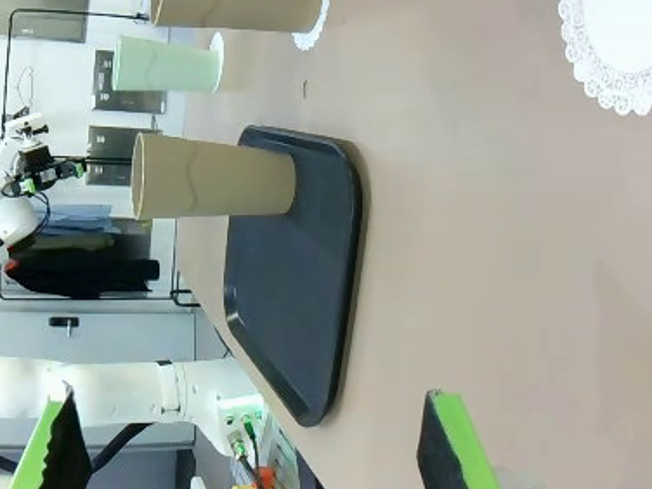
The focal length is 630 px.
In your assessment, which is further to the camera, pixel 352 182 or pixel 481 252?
pixel 352 182

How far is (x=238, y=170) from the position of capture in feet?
1.976

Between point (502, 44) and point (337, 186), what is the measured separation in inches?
8.76

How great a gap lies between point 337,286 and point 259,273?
20.7cm

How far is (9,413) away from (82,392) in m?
0.149

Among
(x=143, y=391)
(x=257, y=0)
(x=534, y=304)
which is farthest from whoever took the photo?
(x=143, y=391)

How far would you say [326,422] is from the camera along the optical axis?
1.816 ft

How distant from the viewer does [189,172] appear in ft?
1.894

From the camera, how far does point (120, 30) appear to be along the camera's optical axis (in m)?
3.946

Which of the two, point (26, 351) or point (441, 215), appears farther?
point (26, 351)

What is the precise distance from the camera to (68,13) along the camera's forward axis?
375.7 centimetres

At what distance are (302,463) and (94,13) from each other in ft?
12.422

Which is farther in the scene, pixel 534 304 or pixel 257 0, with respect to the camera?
pixel 257 0

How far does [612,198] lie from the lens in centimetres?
27.9

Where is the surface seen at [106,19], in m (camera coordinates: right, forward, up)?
(-1.453, 3.884, 1.531)

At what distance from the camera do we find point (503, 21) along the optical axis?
34.8 centimetres

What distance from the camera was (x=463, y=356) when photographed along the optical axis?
0.381m

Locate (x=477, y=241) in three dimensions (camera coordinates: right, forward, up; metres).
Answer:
(0.092, 0.374, 0.001)

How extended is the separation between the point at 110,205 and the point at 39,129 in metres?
3.238

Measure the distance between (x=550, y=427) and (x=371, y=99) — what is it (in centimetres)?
29.5

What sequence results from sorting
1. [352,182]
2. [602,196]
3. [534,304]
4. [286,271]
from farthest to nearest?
[286,271], [352,182], [534,304], [602,196]

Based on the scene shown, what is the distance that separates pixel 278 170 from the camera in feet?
2.045

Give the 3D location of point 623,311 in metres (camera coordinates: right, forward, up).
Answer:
(0.139, 0.271, -0.031)
